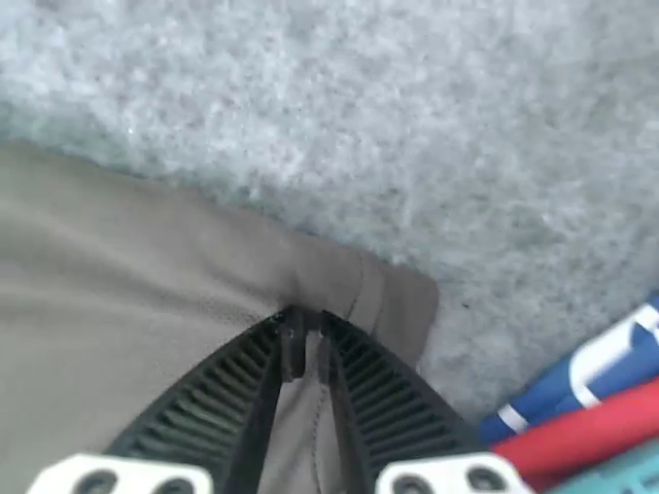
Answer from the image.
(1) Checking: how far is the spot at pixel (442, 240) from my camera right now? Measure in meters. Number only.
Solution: 0.126
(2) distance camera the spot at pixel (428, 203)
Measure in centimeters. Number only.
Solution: 12.2
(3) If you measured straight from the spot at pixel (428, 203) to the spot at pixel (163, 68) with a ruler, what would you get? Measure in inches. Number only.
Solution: 2.9
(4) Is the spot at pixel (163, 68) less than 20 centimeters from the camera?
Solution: yes
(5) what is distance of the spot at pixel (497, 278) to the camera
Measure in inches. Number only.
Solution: 5.1
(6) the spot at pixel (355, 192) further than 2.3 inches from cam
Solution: yes
